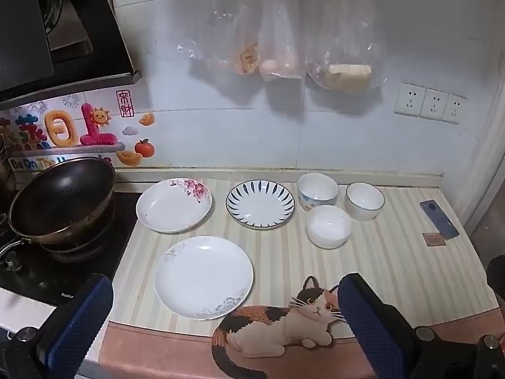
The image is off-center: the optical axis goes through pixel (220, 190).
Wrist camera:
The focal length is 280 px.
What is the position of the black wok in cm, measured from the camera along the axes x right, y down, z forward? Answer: (-45.1, 1.4, 68.4)
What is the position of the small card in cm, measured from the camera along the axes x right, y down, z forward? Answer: (59.7, 12.2, 60.6)
